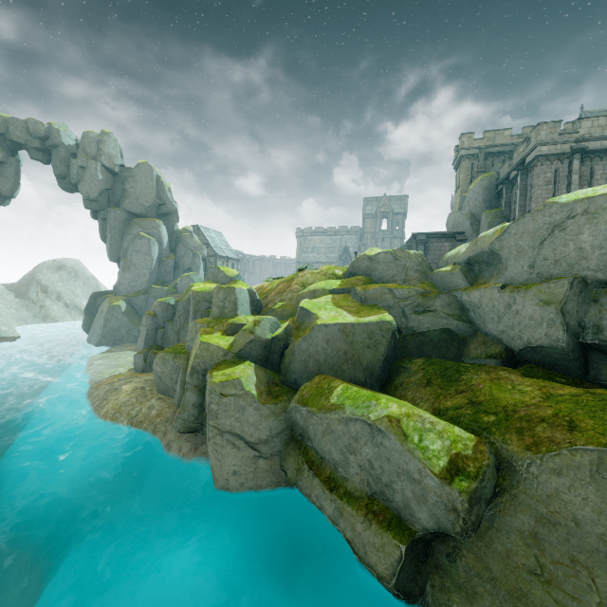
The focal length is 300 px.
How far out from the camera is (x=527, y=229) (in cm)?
1094

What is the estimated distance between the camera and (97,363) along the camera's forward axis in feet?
91.5

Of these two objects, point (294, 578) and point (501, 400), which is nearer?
point (501, 400)

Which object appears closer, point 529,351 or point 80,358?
point 529,351

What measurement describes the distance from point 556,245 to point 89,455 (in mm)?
22603

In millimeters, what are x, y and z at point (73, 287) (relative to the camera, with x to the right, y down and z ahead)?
(-50110, -3410, 66125)

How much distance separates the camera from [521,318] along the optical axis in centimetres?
1050

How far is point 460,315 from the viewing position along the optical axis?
13.4m

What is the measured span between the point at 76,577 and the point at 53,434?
34.6 feet

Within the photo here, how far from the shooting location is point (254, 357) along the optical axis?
547 inches

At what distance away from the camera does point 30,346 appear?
41.5m

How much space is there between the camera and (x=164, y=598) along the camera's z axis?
9000 mm

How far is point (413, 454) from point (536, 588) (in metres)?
3.26

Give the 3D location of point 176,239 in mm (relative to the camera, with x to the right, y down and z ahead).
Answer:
(-19816, -10020, 47500)

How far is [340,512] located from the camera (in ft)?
27.7

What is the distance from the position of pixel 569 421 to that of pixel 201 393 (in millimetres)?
12665

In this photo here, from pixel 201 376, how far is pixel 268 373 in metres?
3.08

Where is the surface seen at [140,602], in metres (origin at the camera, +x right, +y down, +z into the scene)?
(-4.82, 8.87, 8.99)

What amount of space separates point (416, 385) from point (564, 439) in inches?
175

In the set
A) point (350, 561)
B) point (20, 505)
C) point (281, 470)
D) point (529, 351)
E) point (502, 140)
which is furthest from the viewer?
point (502, 140)

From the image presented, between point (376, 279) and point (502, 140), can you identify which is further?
point (502, 140)

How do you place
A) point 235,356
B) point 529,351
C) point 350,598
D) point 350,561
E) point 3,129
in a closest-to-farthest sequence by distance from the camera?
point 350,598 → point 350,561 → point 529,351 → point 235,356 → point 3,129

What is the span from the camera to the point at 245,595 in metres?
8.62
